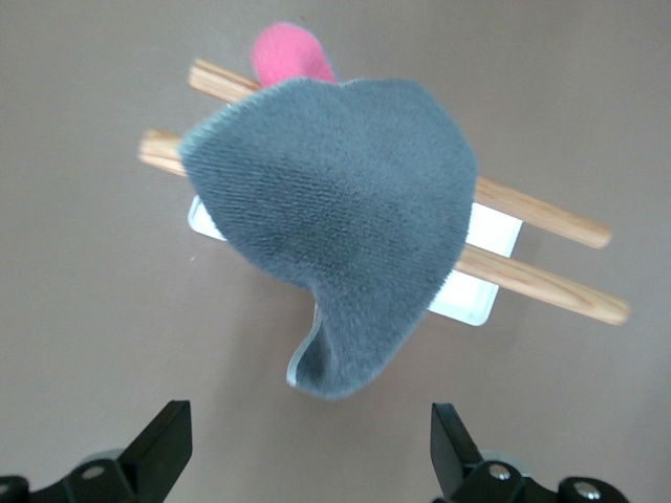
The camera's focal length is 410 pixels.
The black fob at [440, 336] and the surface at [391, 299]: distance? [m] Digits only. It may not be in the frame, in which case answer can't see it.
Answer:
can't see it
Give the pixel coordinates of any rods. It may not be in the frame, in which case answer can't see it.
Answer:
[545, 215]
